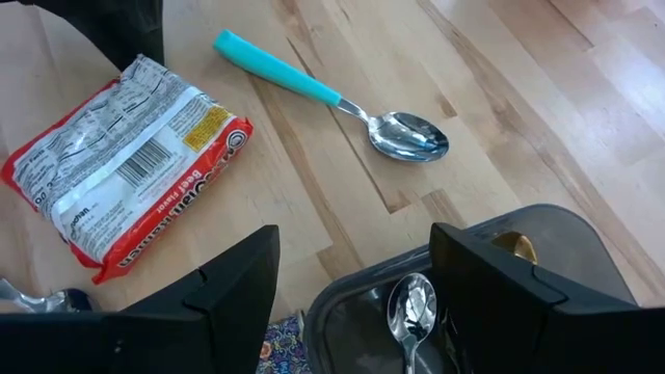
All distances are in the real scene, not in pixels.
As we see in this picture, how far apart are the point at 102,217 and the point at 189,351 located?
0.589 feet

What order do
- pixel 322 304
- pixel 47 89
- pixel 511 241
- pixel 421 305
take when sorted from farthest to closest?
pixel 47 89, pixel 322 304, pixel 421 305, pixel 511 241

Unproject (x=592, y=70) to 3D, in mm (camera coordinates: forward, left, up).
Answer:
(279, -218, 95)

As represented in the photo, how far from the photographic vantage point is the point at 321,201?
236mm

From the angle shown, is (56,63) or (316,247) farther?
(56,63)

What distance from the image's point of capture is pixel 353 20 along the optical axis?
0.289 metres

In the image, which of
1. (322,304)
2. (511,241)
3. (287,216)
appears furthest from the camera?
(287,216)

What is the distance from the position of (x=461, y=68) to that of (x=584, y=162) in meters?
0.117

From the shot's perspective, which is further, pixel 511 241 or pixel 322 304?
pixel 322 304

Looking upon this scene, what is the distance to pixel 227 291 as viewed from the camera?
6.5cm

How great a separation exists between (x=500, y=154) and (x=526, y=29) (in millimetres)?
126

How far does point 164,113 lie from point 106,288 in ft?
0.383

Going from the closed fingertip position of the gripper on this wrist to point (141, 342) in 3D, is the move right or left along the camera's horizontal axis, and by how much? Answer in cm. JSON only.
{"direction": "left", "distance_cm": 3.3}

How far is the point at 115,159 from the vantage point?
0.684 ft

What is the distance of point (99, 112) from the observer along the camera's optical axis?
22.4 centimetres

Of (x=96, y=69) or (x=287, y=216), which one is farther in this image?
(x=96, y=69)

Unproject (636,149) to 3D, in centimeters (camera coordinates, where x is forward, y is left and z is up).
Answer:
(25.6, -23.3, 2.7)

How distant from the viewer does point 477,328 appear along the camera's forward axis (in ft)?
0.264

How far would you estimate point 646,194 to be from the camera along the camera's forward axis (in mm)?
244

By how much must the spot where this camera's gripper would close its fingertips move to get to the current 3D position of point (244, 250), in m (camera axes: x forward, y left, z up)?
(-0.025, 0.032, 0.002)

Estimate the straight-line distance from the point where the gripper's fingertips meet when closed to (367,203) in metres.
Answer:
0.128

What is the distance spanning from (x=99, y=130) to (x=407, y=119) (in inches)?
8.11

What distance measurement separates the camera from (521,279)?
0.223ft

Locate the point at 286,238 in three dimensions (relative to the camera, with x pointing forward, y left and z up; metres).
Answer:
(0.226, 0.029, -0.036)

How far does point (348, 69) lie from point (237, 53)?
87 mm

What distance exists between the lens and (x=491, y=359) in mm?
75

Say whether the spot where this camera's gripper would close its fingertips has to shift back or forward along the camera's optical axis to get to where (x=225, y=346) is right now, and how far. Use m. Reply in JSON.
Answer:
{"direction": "back", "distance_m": 0.044}
